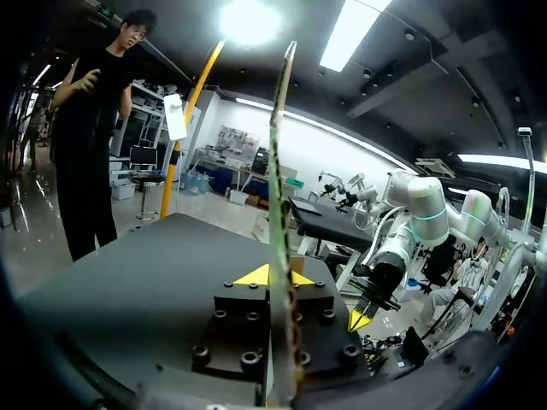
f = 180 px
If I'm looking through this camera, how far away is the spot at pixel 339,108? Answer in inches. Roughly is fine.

161 inches

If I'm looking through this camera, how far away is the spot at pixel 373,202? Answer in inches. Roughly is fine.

54 inches

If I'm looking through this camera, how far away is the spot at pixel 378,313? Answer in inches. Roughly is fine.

58 inches

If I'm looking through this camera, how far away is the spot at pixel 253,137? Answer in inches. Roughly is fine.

182 inches

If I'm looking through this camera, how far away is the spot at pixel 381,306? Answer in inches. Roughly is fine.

11 inches

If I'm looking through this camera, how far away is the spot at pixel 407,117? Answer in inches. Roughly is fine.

120 inches

